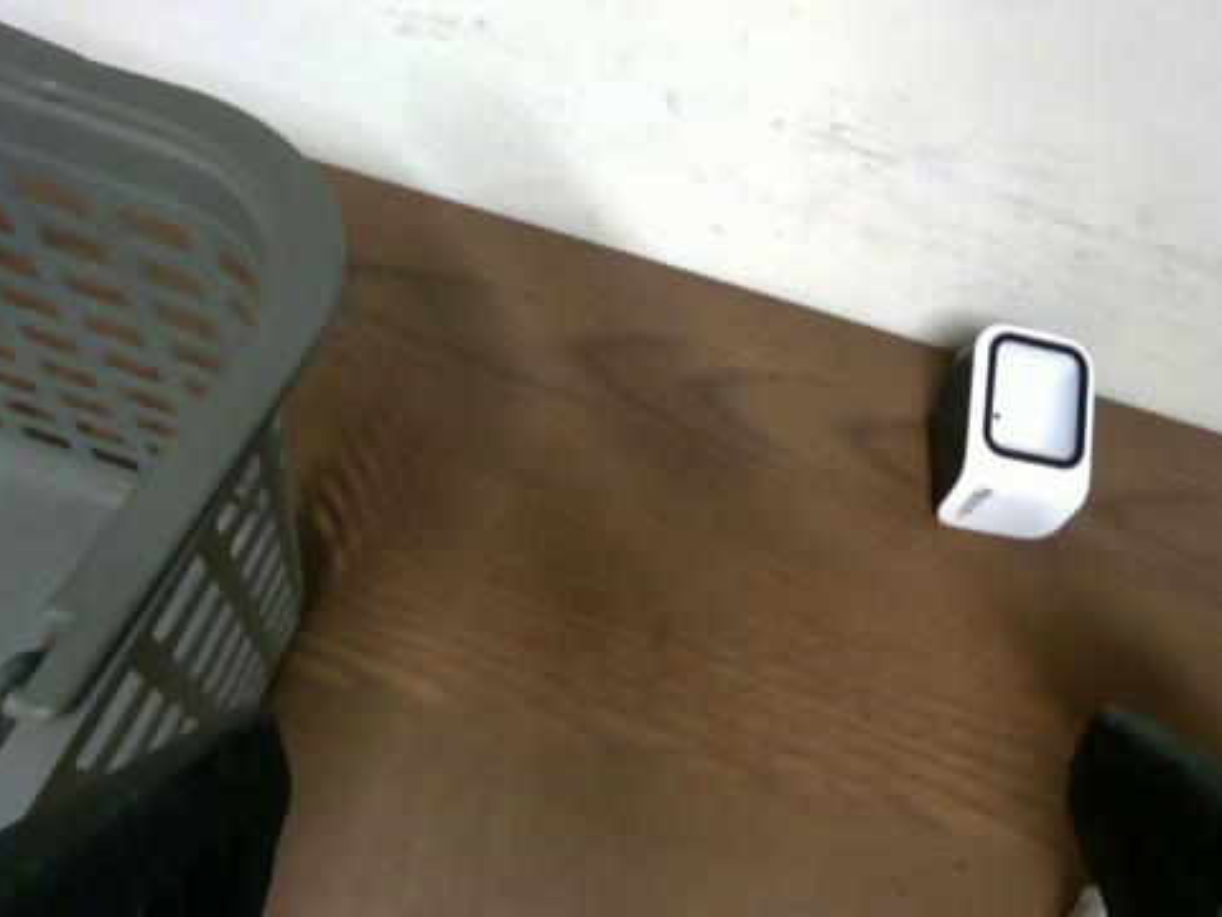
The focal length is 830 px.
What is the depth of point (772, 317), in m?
0.629
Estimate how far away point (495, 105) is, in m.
0.547
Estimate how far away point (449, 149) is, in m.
0.586
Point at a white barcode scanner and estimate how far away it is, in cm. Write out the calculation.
Pixel: (1019, 383)
Edge pixels: (1007, 535), (1017, 326)
Apparent size = √((1017 − 1007)² + (535 − 326)²) = 209 px
Physical size ≈ 14.0 cm
Distance = focal length × physical size / apparent size = 830 × 14.0 / 209 = 55.6 cm
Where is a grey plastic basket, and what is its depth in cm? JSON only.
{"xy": [98, 240], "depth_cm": 31.3}
